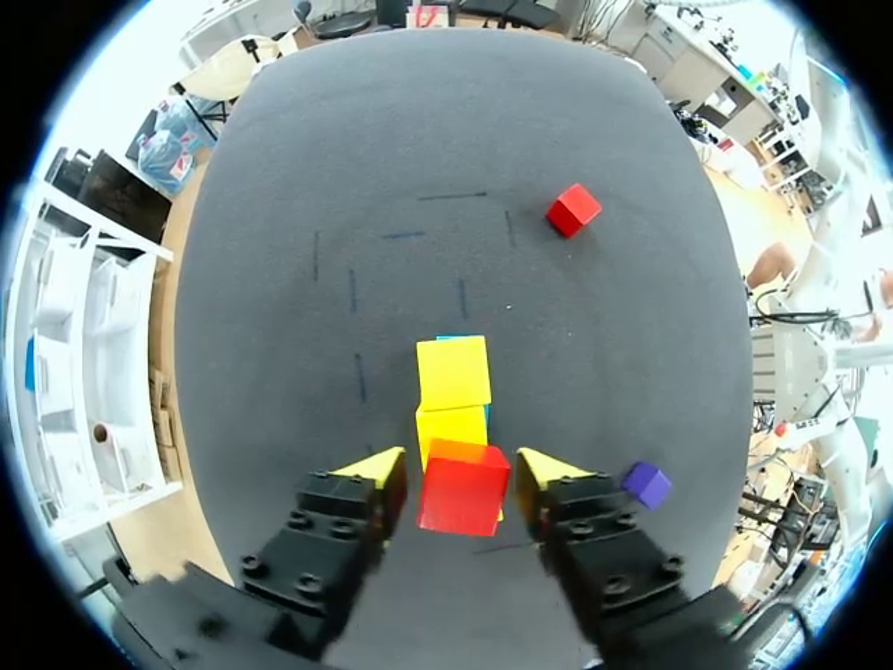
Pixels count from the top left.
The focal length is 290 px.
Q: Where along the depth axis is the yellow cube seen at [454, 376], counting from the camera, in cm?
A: That's 12.8 centimetres.
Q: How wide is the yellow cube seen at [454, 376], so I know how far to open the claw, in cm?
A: 3.0 centimetres, roughly.
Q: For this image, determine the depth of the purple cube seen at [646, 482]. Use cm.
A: The depth is 19.2 centimetres.
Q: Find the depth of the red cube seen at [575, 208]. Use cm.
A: Maybe 20.2 centimetres.
